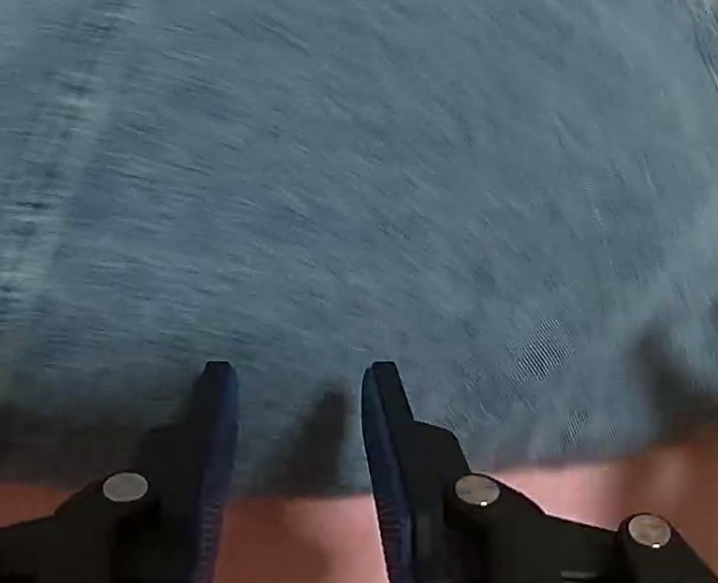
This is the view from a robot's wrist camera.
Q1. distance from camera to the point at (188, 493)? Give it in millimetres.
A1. 79 mm

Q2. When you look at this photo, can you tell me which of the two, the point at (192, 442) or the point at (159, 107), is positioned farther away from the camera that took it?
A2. the point at (159, 107)

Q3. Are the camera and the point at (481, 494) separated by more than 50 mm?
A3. yes

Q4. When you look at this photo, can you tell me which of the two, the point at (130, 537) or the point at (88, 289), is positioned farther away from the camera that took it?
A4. the point at (88, 289)

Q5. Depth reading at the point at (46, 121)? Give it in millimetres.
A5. 128 mm

